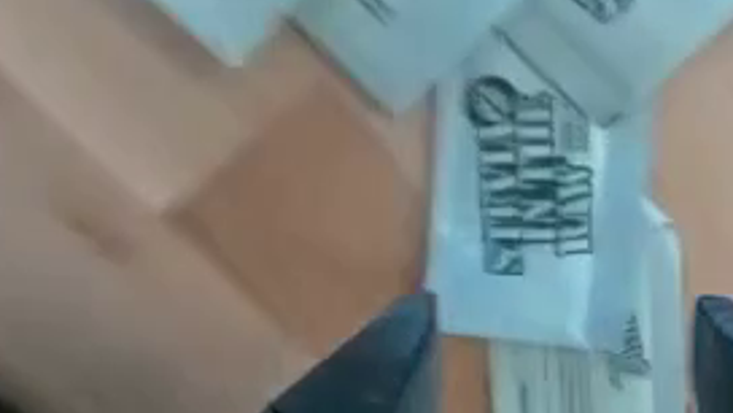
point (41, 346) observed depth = 16.8 cm
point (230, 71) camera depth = 14.3 cm
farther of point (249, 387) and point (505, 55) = point (249, 387)
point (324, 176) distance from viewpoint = 14.8 cm
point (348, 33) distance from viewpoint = 13.6 cm
